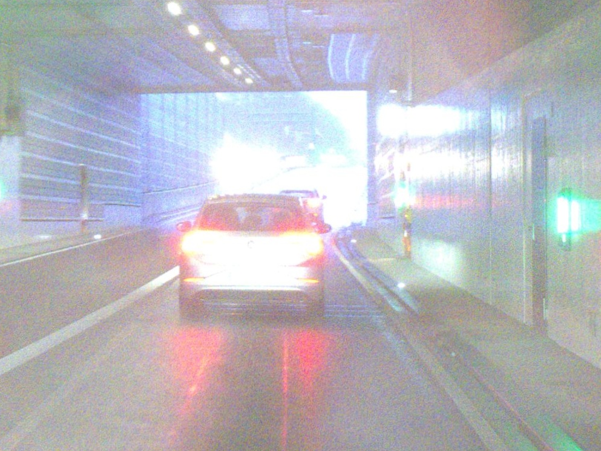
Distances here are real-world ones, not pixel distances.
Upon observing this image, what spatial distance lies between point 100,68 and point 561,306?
40.1 meters

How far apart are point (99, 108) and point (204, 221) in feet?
121

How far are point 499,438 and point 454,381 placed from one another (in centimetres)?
381

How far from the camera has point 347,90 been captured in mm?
73239

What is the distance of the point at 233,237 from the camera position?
2298 cm

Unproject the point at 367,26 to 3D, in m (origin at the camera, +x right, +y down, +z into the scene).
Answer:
(1.46, -4.36, 45.83)

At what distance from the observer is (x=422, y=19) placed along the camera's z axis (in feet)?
143

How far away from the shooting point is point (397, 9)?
41291 millimetres

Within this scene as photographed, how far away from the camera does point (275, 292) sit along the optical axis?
22.9 m

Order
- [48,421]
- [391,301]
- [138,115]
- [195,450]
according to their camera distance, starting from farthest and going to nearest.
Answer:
[138,115], [391,301], [48,421], [195,450]

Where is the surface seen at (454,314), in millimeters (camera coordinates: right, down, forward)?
(1867, 1074, 25282)

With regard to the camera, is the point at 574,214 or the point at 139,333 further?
the point at 139,333

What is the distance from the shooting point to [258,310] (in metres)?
22.9

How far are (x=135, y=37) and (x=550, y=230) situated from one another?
1087 inches

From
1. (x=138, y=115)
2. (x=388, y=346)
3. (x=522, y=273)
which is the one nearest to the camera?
(x=388, y=346)

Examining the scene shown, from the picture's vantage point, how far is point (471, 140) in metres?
31.6

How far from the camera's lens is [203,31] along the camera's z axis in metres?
46.7

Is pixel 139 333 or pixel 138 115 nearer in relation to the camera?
pixel 139 333

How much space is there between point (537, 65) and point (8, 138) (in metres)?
22.9

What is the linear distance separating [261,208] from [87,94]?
113ft

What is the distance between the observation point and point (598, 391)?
15810mm

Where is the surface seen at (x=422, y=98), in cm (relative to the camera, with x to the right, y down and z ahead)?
(253, -262, 4313)

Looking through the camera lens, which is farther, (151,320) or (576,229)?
(151,320)
